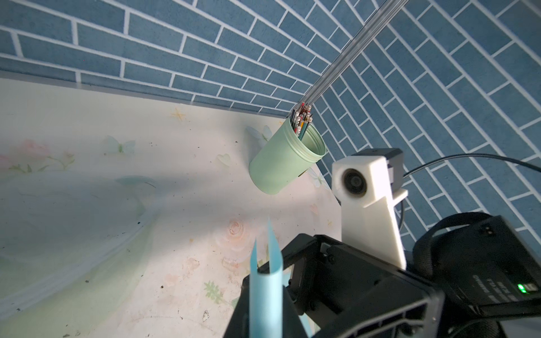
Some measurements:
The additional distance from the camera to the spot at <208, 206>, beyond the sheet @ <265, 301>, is 11.4 in.
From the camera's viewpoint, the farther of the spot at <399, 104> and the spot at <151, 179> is the spot at <399, 104>.
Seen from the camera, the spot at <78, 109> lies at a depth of 11.9 in.
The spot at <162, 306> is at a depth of 9.8 in.
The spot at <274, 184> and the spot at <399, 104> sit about 16.6 in from each other.
